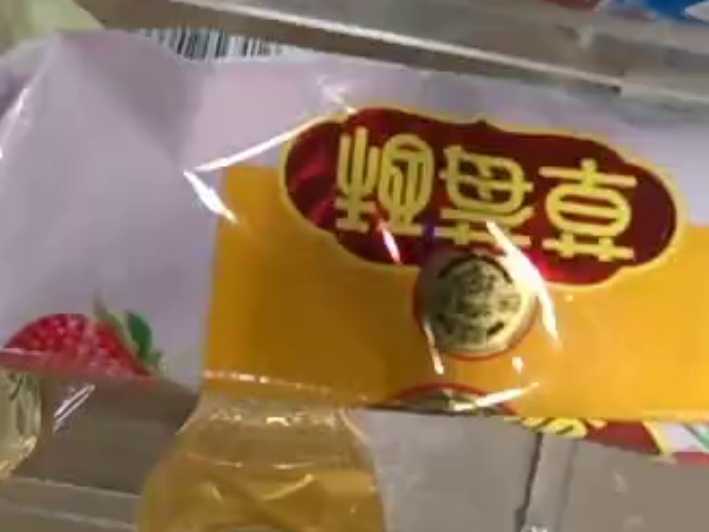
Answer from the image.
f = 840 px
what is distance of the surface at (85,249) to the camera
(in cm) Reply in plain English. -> Estimated at 12.3 centimetres.
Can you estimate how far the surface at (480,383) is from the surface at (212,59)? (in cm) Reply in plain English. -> It's about 6.7 centimetres.
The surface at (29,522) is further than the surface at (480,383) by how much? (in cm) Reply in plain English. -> Something like 16.8 centimetres.
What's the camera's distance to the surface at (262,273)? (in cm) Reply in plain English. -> Approximately 12.6 centimetres.
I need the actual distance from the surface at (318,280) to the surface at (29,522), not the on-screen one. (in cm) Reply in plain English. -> It's about 22.7 centimetres.
